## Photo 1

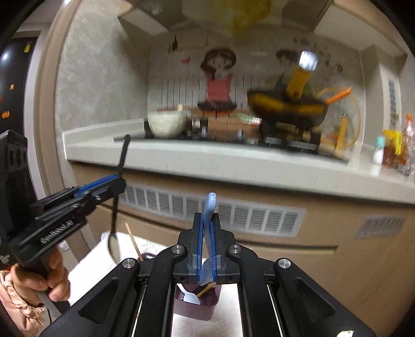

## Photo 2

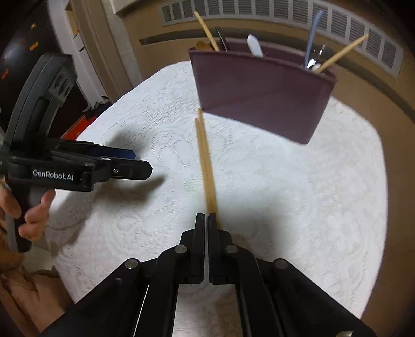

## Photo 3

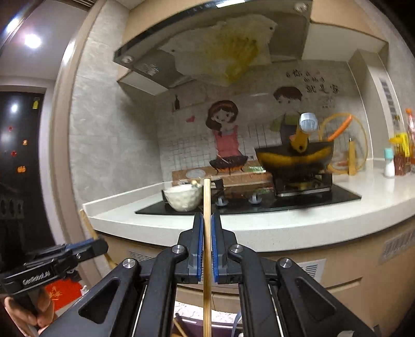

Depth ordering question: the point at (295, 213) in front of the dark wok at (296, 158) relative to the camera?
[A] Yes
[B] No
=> A
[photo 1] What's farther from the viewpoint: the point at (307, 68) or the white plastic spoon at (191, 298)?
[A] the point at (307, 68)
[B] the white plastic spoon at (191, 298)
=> B
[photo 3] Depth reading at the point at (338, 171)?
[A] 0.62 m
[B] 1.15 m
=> A
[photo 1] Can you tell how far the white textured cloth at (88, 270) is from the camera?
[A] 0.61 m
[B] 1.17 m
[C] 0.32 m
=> C
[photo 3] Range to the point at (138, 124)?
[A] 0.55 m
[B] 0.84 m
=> B
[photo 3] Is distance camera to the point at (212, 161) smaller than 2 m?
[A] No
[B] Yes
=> B
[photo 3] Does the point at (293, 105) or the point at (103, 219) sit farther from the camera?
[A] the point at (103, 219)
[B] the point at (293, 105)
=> B
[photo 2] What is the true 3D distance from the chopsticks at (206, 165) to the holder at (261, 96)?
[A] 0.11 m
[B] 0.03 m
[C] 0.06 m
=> A
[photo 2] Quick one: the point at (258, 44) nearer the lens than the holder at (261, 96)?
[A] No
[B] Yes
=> B
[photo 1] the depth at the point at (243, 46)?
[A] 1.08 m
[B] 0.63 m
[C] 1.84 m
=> B
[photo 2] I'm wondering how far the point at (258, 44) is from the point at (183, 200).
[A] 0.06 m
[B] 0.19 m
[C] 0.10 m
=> B
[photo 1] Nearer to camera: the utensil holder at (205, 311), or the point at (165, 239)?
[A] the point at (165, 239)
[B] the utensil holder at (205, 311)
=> B
